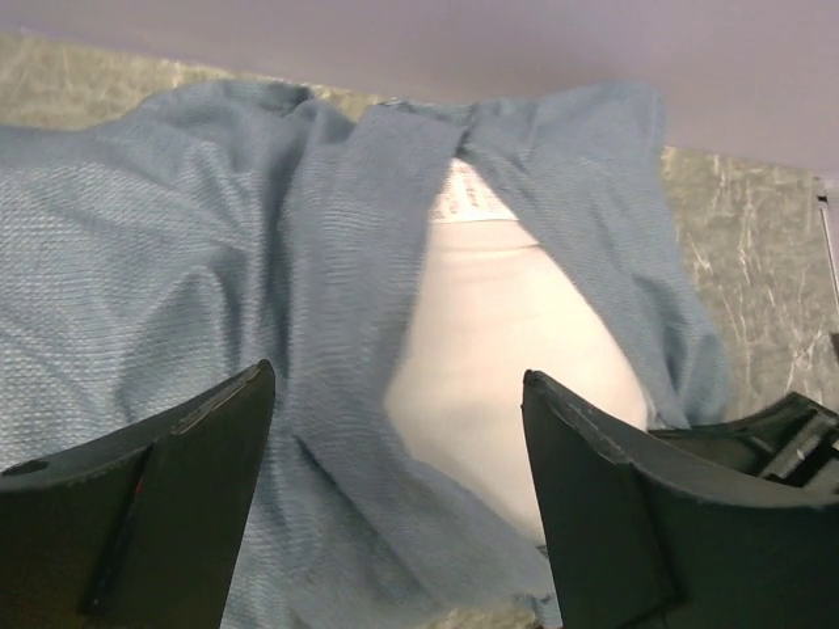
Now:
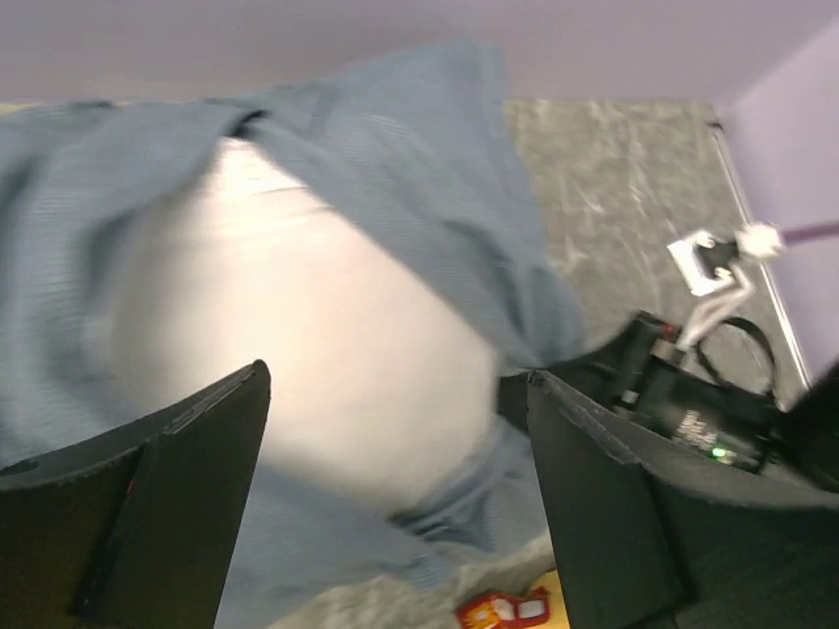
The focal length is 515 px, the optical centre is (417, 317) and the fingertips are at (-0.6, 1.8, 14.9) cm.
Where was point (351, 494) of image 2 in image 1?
[517, 524]
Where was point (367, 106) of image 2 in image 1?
[574, 146]
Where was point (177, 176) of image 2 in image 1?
[425, 194]
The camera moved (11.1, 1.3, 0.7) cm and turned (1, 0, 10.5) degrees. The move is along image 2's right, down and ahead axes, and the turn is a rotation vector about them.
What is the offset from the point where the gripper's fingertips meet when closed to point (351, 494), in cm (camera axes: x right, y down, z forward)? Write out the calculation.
Match in image 1: (517, 524)
Lens distortion: small
Corrected for the turn = (517, 524) rotated by (-1, 0, -10.5) degrees = (555, 513)
Disparity in x = 555 - 351 = 204 px
Pixels from centre = 555 - 417 = 138 px
Depth = (focal length × move right - pixels from centre × move ahead) / disparity = (515 × 11.1 - 138 × 0.7) / 204 = (5716.5 - 96.6) / 204 = 5619.9 / 204 = 27.5 cm
Right of the camera = (x - centre x) × depth / focal length = (351 - 417) × 27.5 / 515 = -3.5 cm
Down from the camera = (y - centre y) × depth / focal length = (494 - 317) × 27.5 / 515 = 9.5 cm
Offset = (right, down, depth) - fingertips = (-3.5, 9.5, 27.5) - (-0.6, 1.8, 14.9) = (-2.9, 7.7, 12.6) cm
Between the fingers? no
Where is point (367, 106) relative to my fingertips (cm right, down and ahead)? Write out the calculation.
Match in image 1: (574, 146)
Lens distortion: small
Corrected for the turn = (574, 146) rotated by (-1, 0, -10.5) degrees = (540, 130)
Disparity in x = 540 - 367 = 173 px
Pixels from centre = 540 - 417 = 123 px
Depth = (focal length × move right - pixels from centre × move ahead) / disparity = (515 × 11.1 - 123 × 0.7) / 173 = (5716.5 - 86.1) / 173 = 5630.4 / 173 = 32.5 cm
Right of the camera = (x - centre x) × depth / focal length = (367 - 417) × 32.5 / 515 = -3.2 cm
Down from the camera = (y - centre y) × depth / focal length = (106 - 317) × 32.5 / 515 = -13.3 cm
Offset = (right, down, depth) - fingertips = (-3.2, -13.3, 32.5) - (-0.6, 1.8, 14.9) = (-2.6, -15.1, 17.6) cm
Between the fingers? no
